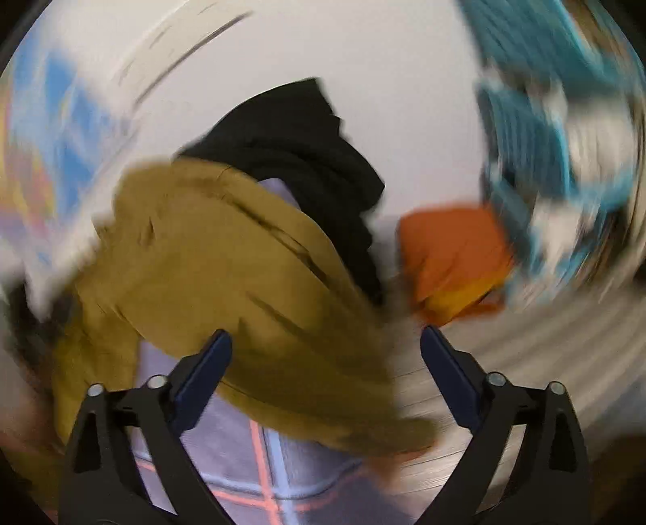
Query: which one is more distant point (454, 387) or point (322, 192)
Result: Point (322, 192).
Query: depth of point (282, 179)
(in inches)
Result: The depth is 10.5 in.
Query: camera to the black garment distance pls
(in inches)
Not visible? Then just say "can't see it".
Result: It's about 11.9 in away.
Query: what depth is the orange garment at (452, 263) at
(in inches)
Not visible? Then just say "can't see it".
Result: 20.8 in.
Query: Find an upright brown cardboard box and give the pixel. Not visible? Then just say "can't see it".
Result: can't see it
